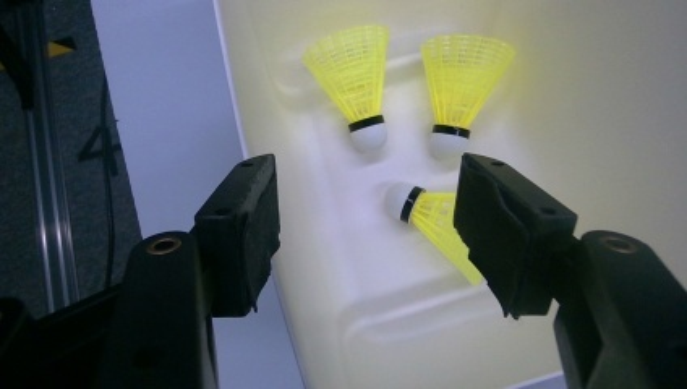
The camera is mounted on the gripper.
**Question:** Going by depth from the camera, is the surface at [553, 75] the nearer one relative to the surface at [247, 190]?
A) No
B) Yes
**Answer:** A)

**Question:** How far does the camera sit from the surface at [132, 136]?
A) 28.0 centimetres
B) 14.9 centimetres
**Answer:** A)

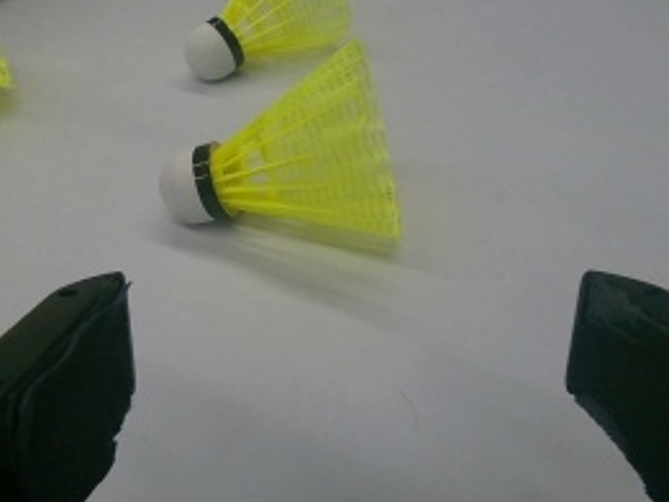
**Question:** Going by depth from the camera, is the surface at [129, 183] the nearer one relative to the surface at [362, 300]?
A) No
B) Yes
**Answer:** A)

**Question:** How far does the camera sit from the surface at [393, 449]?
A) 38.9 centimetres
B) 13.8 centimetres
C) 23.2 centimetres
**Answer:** B)

